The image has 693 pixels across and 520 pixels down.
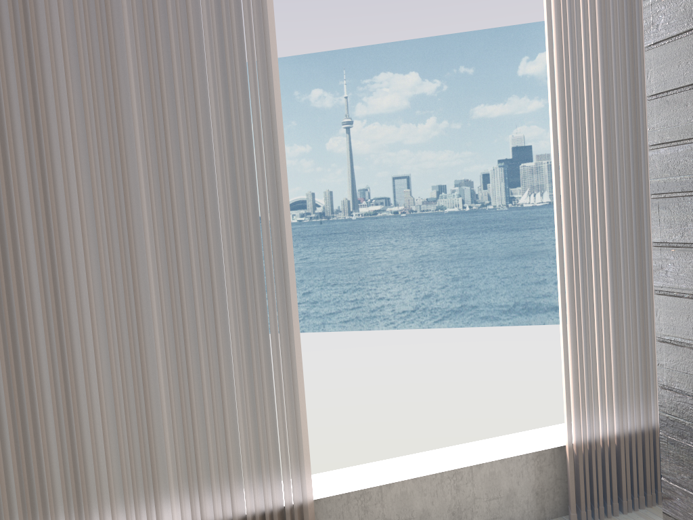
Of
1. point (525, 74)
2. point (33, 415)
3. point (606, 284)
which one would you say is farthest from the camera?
point (525, 74)

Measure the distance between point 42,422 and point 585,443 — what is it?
5.68ft

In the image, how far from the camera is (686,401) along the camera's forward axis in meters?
1.52

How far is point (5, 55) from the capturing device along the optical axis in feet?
4.98

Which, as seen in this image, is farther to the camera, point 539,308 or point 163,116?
point 539,308

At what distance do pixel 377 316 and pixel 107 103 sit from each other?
30364mm

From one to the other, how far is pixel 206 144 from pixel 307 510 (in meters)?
1.12

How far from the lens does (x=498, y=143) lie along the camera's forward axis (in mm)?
29627

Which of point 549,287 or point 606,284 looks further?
point 549,287

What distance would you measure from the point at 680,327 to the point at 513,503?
948 mm

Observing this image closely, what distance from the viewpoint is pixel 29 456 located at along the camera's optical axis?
158 centimetres

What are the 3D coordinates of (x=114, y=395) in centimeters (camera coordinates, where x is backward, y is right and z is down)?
(-163, -63, 37)

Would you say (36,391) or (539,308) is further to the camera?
(539,308)

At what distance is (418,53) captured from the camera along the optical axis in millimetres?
30091

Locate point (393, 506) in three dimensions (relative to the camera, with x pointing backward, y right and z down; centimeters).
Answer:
(-198, 16, 81)

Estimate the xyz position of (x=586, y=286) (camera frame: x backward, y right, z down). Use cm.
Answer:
(-207, 83, 9)

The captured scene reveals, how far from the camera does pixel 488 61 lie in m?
29.4

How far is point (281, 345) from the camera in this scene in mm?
1762

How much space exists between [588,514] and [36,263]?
197 cm

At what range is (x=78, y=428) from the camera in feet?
5.26

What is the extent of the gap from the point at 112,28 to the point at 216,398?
1043 millimetres

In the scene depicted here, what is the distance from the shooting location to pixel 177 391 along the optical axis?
1699mm

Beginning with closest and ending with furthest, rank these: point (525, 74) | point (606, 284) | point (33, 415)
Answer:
point (33, 415) → point (606, 284) → point (525, 74)
